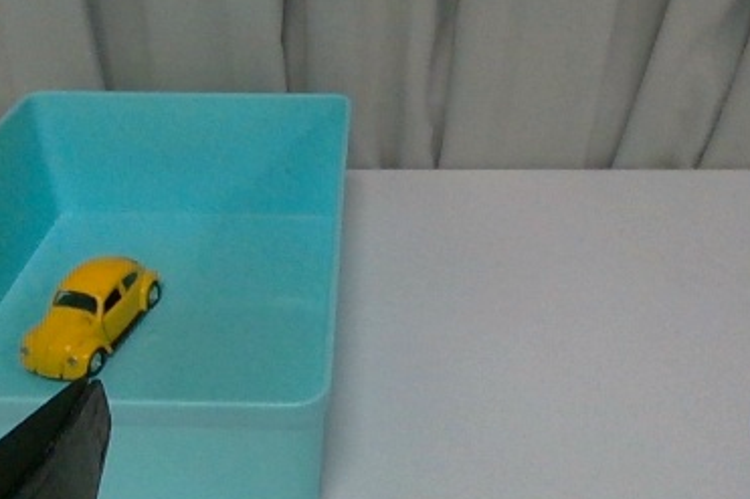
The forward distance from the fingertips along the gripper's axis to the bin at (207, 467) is 15.9 centimeters.
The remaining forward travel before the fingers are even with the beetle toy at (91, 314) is 28.9 centimeters.
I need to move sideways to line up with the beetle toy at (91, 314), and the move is 15.2 centimeters to the left.
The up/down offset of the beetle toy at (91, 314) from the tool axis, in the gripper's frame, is 20.6 centimeters down.
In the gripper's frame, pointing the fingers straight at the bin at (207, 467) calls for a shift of 6.6 centimeters to the left and 18.7 centimeters down.
